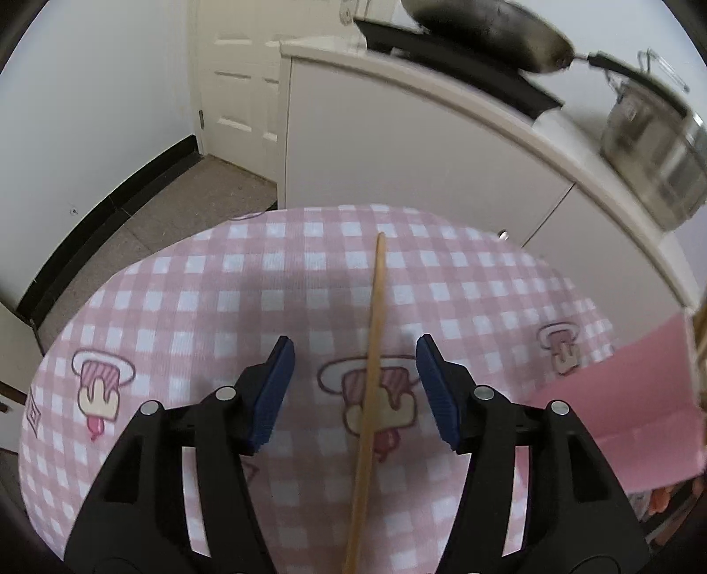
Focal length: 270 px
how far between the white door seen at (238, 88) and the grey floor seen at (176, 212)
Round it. 60 cm
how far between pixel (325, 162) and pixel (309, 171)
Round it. 4 cm
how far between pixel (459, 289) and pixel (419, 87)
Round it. 22 cm
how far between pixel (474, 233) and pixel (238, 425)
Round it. 19 cm
